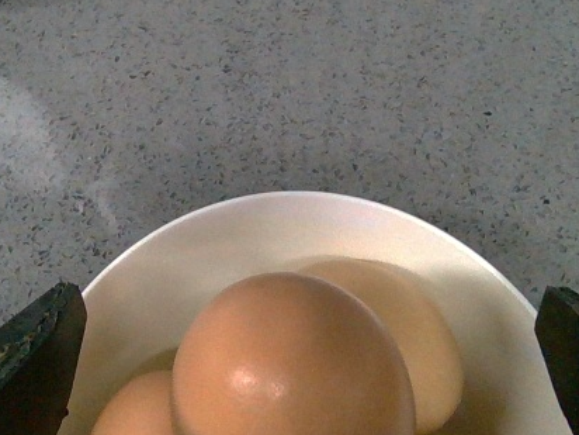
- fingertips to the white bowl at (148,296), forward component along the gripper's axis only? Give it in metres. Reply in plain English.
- The remaining forward travel before the fingers are even with the white bowl is 0.030 m.
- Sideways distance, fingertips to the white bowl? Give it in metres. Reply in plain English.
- For the fingers to line up with the white bowl, the hand should shift 0.034 m to the left.
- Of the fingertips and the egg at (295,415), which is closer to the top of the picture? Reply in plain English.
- The fingertips are nearer the top of the picture than the egg at (295,415).
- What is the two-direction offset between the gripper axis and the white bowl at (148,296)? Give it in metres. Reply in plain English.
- To line the gripper up with the white bowl at (148,296) in its own frame, it should move 0.034 m to the left and 0.026 m down.
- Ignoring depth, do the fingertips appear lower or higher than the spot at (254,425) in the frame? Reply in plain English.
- In the frame, the fingertips appear higher than the spot at (254,425).
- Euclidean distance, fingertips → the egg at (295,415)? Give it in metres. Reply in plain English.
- Distance from the claw tips to the egg at (295,415) is estimated at 0.025 m.
